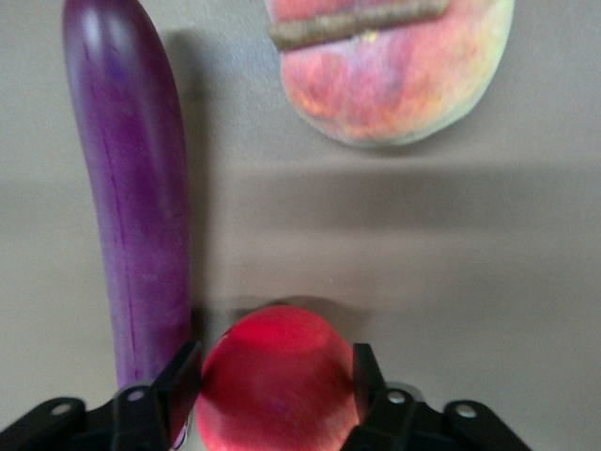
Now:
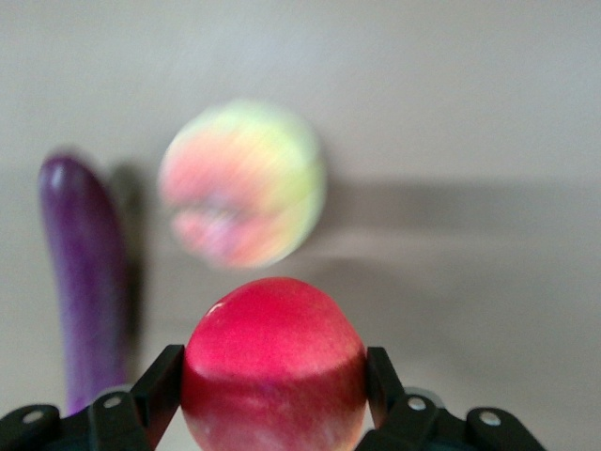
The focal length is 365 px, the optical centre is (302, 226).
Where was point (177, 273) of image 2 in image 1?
[258, 194]
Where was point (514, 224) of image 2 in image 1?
out of view
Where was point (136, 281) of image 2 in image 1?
[200, 209]
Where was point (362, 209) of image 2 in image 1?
[531, 72]
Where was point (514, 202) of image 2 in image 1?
out of view
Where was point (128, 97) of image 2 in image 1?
out of view
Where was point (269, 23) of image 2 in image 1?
out of view
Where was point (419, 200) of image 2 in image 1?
out of view
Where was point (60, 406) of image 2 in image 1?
[106, 387]
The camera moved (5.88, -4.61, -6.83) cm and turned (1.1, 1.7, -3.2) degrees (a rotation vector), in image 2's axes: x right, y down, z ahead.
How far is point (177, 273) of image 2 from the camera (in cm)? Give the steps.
Match in image 1: (258, 194)
Lens distortion: small
Corrected for the turn = (258, 194) rotated by (-1.1, -1.7, 3.2) degrees = (249, 198)
Parallax in y = 198 − 273 = -75 px
Pixels from centre = 198 − 226 = -28 px
Depth = (focal length × move down − pixels from centre × move ahead) ÷ parallax = (365 × (-4.61) − (-28) × (-6.83)) ÷ (-75) = (-1682.65 − 191.24) ÷ (-75) = -1873.89 ÷ (-75) = 25.0 cm
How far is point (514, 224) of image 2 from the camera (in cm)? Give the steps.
Match in image 1: out of view, so can't triangulate
Estimated depth ≈ 21.9 cm
